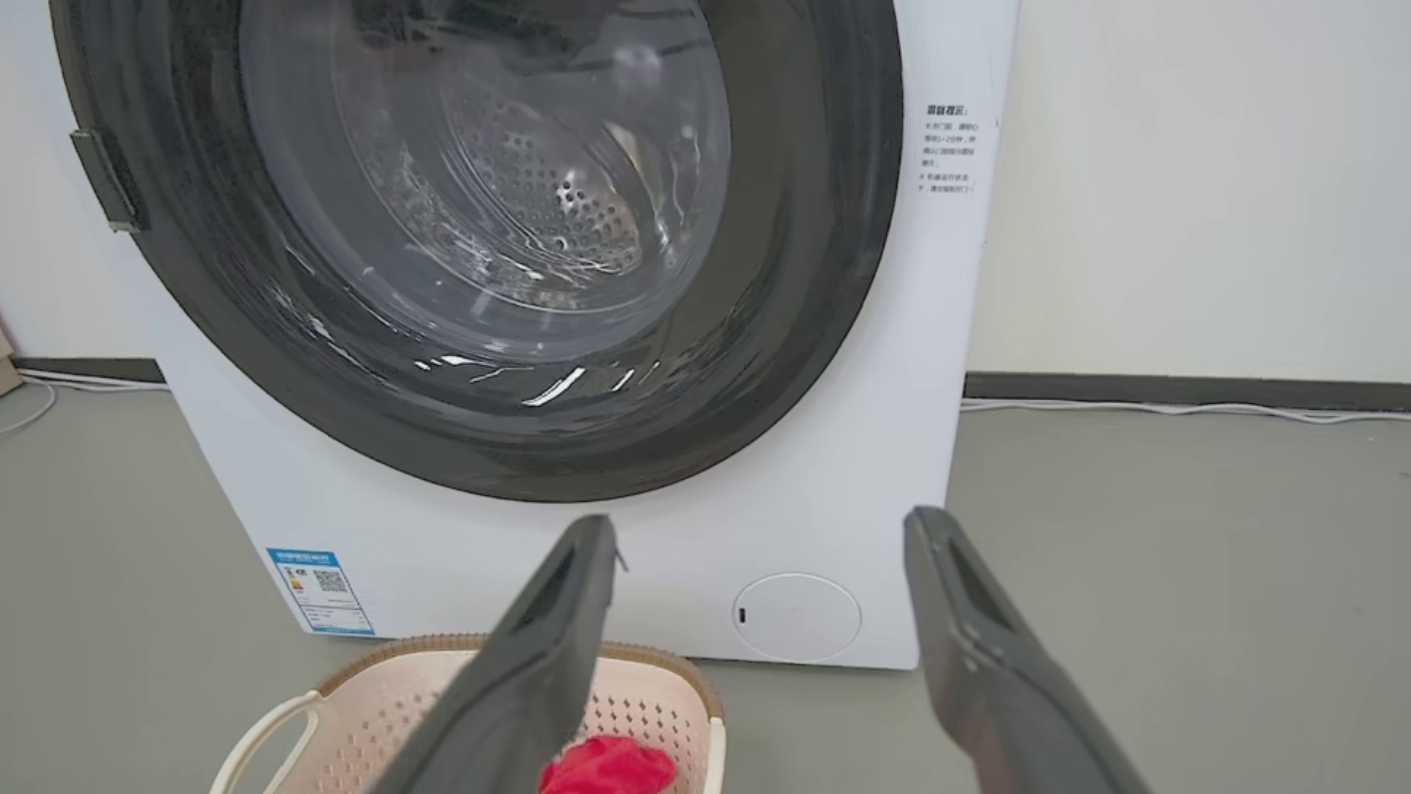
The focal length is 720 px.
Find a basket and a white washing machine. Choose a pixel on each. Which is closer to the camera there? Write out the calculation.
Basket: pixel (654, 704), depth ≈ 55.1 cm
White washing machine: pixel (537, 142), depth ≈ 49.5 cm
Depths: 49.5 < 55.1
Closer: white washing machine
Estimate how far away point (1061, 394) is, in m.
1.12
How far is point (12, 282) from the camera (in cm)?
119.6
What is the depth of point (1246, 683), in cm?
66.9
